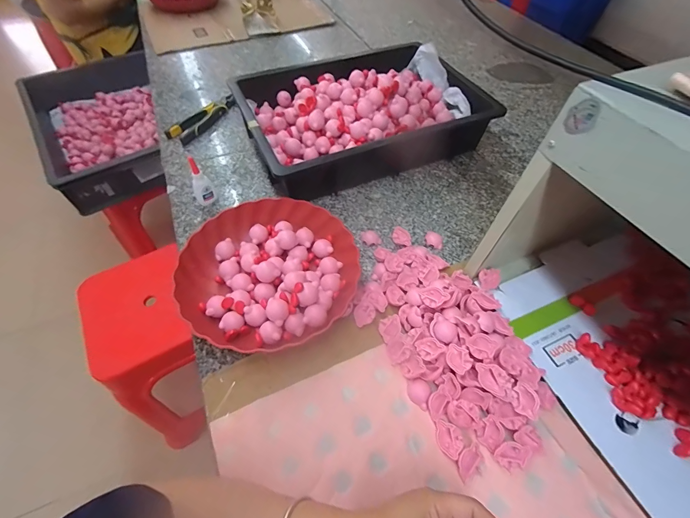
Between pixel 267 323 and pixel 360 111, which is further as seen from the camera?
pixel 360 111

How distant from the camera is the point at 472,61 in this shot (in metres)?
0.866

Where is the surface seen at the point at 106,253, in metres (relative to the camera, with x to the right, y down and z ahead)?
(-1.375, -0.034, 1.857)

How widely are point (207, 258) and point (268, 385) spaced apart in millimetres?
201

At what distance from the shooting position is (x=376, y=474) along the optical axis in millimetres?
339

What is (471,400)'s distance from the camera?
37.0 cm

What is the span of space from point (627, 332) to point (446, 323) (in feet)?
0.786

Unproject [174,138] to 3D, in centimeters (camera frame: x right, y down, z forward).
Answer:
(-34.3, -24.2, 64.7)

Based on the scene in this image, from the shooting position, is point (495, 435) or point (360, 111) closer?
point (495, 435)

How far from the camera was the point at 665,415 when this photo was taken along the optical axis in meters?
0.365

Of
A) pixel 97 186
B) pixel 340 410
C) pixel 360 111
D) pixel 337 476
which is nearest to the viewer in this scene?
pixel 337 476

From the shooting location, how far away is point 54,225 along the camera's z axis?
1694 mm

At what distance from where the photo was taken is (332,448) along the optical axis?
34.9 cm

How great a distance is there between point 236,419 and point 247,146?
0.505 m

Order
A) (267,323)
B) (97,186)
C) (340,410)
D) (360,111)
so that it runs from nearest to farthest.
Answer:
(340,410)
(267,323)
(360,111)
(97,186)

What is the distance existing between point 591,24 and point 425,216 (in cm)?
246.8

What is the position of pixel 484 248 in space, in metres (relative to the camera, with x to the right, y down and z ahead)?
(0.181, -0.014, 0.416)

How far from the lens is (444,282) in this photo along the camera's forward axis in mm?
433

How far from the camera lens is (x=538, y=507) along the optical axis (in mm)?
319

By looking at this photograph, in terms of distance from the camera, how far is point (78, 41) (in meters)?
1.079

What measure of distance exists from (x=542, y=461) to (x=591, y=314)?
209 mm

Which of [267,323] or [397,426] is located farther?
[267,323]

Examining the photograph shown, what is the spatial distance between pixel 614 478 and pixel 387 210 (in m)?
0.437
